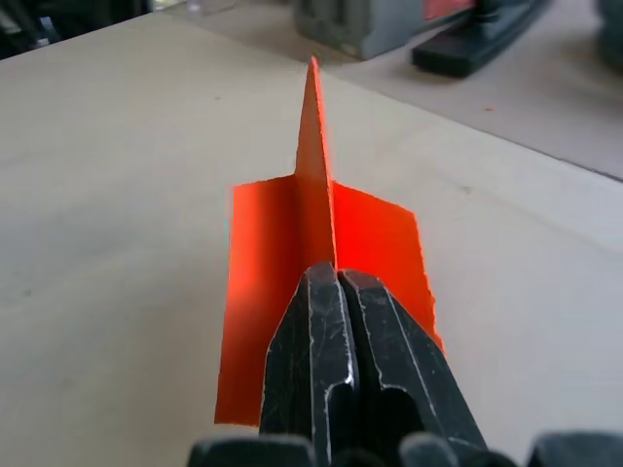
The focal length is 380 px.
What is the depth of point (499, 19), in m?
0.344
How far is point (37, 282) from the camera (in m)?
0.208
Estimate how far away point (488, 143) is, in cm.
24.9
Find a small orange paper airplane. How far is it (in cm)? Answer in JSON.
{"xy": [297, 221], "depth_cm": 15.1}
